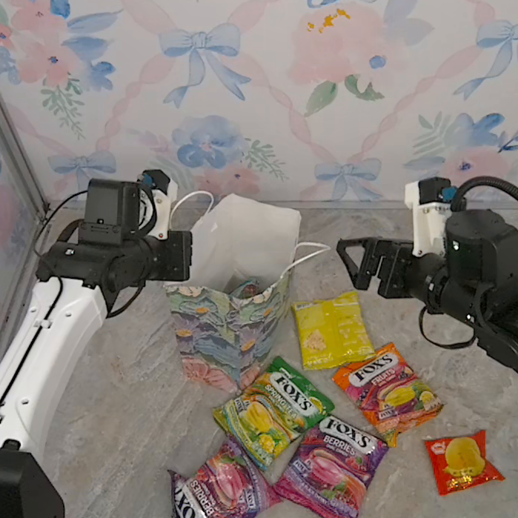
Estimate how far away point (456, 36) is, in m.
0.97
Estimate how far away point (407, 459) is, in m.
0.88
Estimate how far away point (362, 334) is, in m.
1.00
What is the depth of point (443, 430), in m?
0.91
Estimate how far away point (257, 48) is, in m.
0.98
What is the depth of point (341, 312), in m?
1.02
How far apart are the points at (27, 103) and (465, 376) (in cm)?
95.9
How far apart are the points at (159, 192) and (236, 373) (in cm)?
33.3
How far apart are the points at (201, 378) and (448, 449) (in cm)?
42.2
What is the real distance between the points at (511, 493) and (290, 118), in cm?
76.5
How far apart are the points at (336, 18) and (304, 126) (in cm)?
22.3
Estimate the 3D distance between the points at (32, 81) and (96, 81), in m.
0.12
